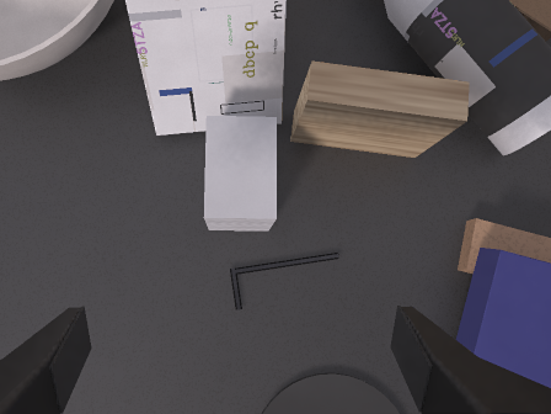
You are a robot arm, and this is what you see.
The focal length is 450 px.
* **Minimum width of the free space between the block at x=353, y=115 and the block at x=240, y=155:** 0.6 in
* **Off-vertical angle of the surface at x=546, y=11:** 90°
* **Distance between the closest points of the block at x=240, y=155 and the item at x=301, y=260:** 0.8 in
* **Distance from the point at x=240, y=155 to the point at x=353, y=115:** 2.5 in
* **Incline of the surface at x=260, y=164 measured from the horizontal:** 0°
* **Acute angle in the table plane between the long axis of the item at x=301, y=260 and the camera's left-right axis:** 9°
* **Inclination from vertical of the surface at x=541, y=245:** 90°
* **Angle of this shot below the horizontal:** 79°
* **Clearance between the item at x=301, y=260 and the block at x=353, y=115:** 2.7 in
